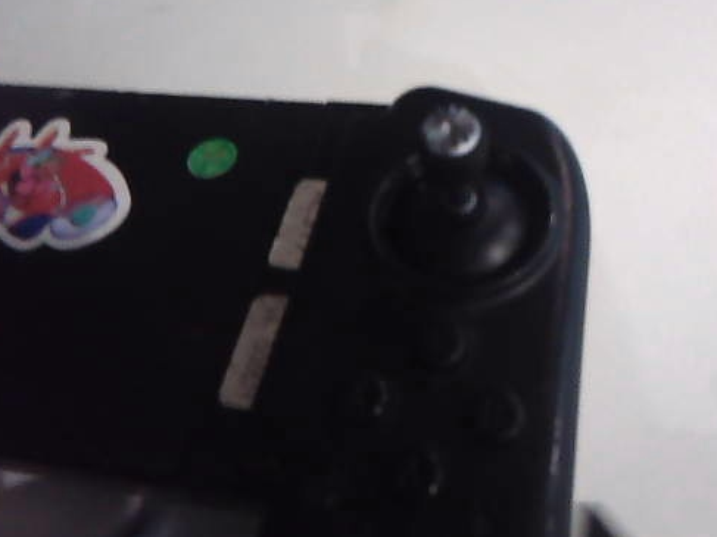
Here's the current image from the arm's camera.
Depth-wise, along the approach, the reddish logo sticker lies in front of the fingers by 5.2 centimetres.
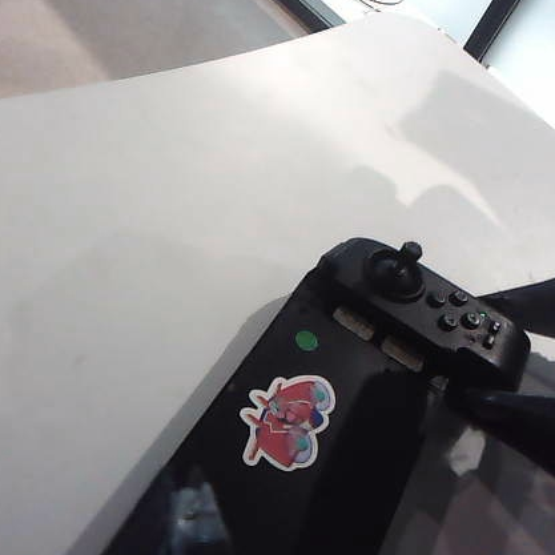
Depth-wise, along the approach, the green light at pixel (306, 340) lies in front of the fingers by 15.7 centimetres.
